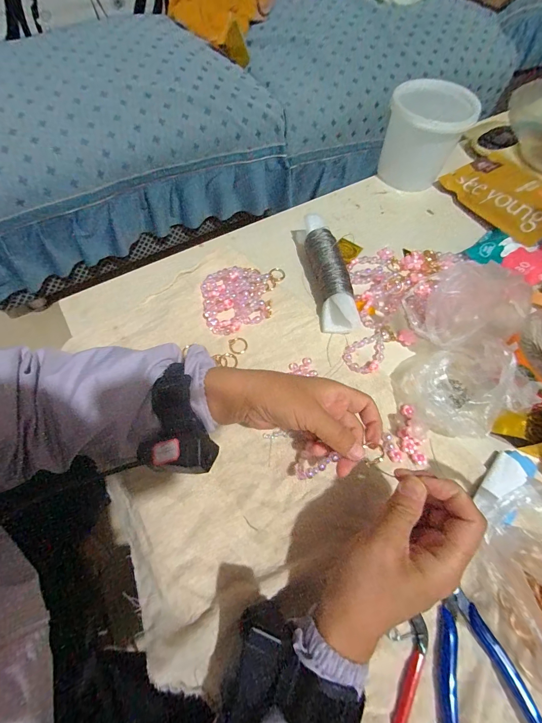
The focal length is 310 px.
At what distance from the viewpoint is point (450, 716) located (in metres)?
0.248

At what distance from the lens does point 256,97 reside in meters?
0.866

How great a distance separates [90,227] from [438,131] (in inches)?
31.91

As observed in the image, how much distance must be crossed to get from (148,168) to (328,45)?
66.4 centimetres

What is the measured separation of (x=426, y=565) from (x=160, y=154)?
37.54 inches

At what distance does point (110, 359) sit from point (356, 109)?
3.465 ft

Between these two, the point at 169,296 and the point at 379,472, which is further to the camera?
the point at 169,296

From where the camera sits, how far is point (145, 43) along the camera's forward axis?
832 mm

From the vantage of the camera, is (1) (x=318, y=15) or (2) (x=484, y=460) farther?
(1) (x=318, y=15)

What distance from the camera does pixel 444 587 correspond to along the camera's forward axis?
20.8 cm

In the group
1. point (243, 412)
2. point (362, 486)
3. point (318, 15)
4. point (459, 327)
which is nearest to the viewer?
point (243, 412)

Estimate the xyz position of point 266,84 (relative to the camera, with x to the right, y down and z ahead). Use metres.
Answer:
(-0.014, -0.821, 0.930)

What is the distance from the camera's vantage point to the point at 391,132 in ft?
1.655

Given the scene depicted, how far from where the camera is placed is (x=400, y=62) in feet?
3.117

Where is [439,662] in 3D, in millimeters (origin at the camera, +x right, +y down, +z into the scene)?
(143, 255, 266)

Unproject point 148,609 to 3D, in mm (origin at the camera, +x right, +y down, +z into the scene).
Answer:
(-111, 225, 285)

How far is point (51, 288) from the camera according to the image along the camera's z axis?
92.2 centimetres

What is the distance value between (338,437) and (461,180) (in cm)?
54.2

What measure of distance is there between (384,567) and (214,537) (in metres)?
0.161

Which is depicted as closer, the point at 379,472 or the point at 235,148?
the point at 379,472

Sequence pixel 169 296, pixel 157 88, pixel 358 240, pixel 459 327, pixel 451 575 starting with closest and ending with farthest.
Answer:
pixel 451 575 → pixel 459 327 → pixel 169 296 → pixel 358 240 → pixel 157 88

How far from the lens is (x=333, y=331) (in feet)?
1.325

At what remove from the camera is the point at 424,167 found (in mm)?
524
